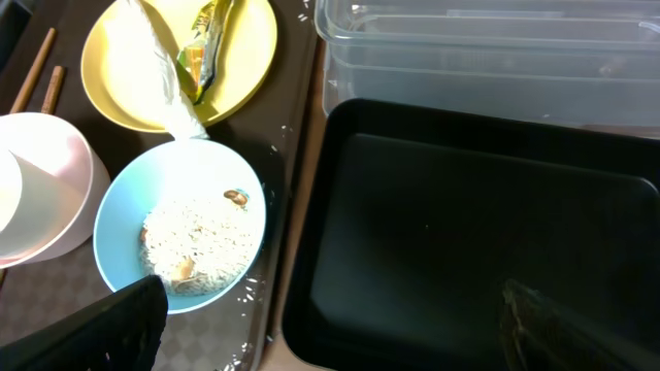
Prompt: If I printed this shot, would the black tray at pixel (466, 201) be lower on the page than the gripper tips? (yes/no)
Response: No.

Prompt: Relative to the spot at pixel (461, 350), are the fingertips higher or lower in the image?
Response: Higher.

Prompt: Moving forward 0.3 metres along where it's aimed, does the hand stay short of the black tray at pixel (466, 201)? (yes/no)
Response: No.

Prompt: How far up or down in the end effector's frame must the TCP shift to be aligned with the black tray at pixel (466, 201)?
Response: Down 0.051 metres.

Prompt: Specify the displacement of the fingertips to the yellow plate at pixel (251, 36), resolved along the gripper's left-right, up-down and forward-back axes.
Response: Left 0.073 metres, up 0.067 metres and forward 0.272 metres.

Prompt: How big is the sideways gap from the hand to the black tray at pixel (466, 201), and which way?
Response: Right 0.109 metres.

